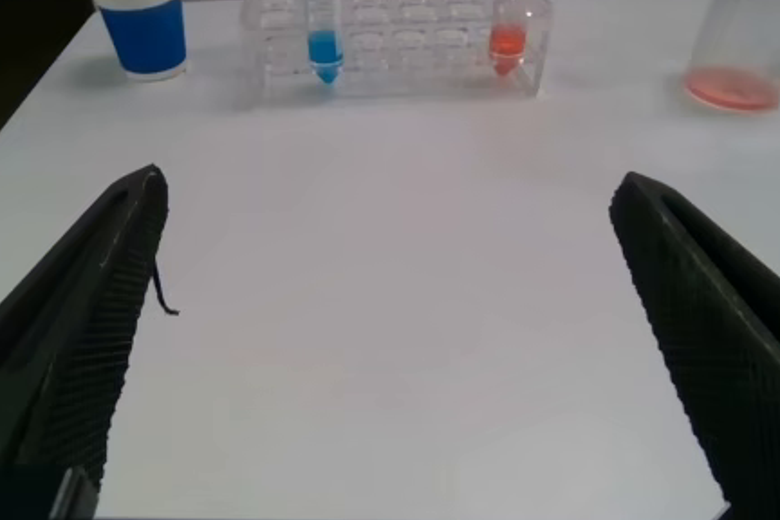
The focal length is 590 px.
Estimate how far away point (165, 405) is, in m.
0.277
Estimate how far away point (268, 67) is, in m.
0.466
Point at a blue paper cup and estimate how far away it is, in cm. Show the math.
Pixel: (130, 6)
Edge pixels: (104, 19), (182, 14)
Size in pixels = sqrt((182 - 104)^2 + (19 - 14)^2) = 78 px
Actual size: about 6.3 cm
Distance = focal length * actual size / size in pixels = 590 * 6.3 / 78 = 47.7 cm
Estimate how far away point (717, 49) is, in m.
0.439
